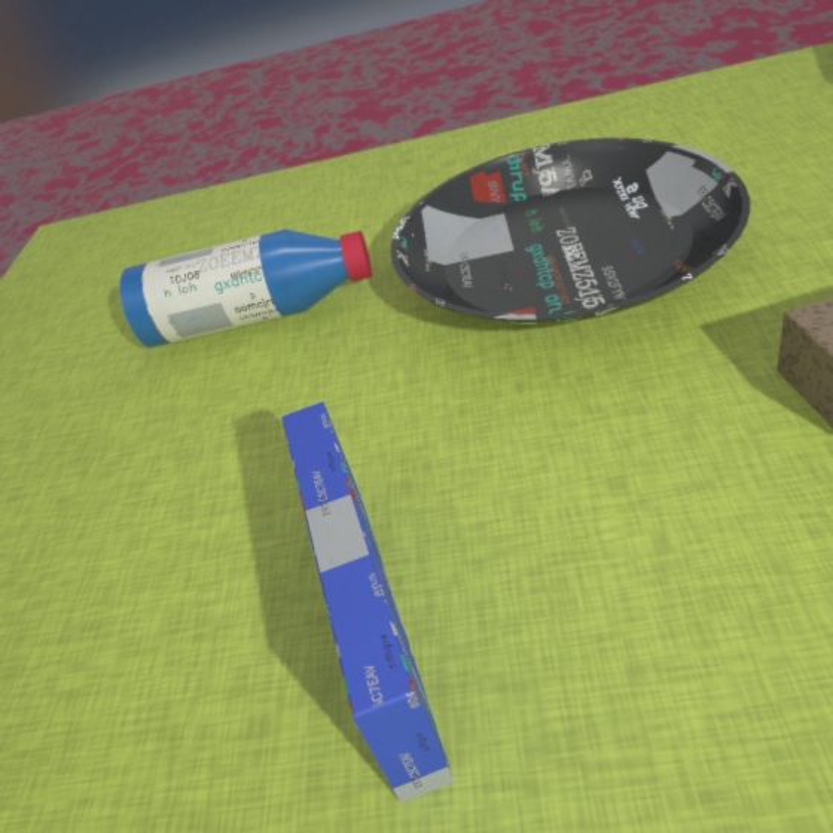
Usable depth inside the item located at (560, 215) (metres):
0.021 m
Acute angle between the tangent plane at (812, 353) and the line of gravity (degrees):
0 degrees
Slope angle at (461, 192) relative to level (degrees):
42 degrees
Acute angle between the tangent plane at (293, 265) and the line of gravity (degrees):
32 degrees
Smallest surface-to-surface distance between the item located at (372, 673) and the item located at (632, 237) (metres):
0.112 m
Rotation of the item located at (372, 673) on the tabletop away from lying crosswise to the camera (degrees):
74 degrees
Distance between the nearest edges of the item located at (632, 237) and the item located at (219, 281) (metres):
0.016 m
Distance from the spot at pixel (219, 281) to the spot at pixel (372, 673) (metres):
0.308 m
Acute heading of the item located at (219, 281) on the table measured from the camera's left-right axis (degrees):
4 degrees
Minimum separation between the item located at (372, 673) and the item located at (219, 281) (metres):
0.159 m
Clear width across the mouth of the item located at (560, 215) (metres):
0.204 m
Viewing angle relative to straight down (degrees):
50 degrees
